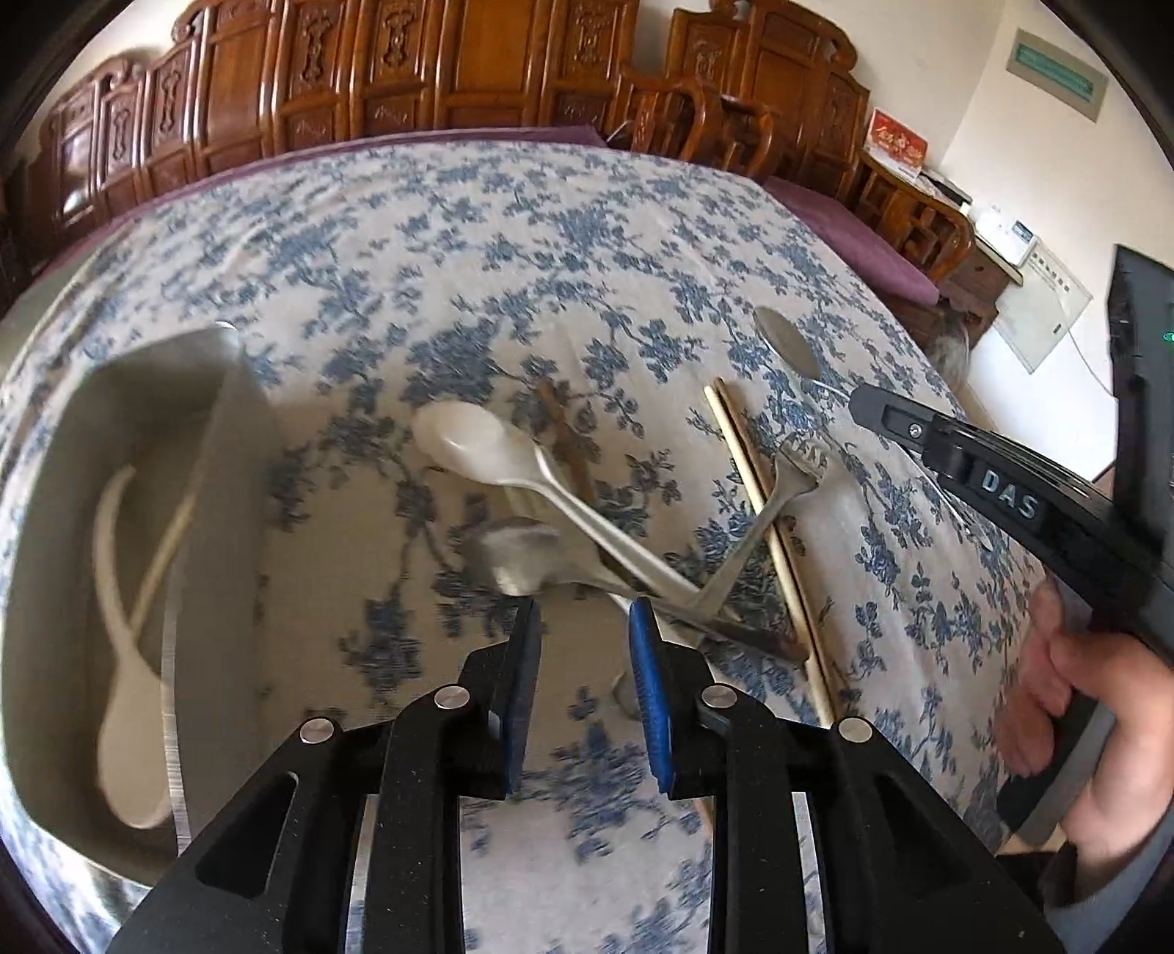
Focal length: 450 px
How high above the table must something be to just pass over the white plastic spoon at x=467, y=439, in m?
It reaches 0.026 m.
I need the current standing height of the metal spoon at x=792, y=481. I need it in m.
I'd say 0.017 m.
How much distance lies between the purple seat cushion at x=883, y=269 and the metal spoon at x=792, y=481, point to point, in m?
approx 0.922 m
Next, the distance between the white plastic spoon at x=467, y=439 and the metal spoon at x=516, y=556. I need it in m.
Around 0.047 m.
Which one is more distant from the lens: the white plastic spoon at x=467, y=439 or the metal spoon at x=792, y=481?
I'd go with the metal spoon.
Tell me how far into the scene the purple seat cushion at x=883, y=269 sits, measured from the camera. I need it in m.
Looks like 0.736 m.
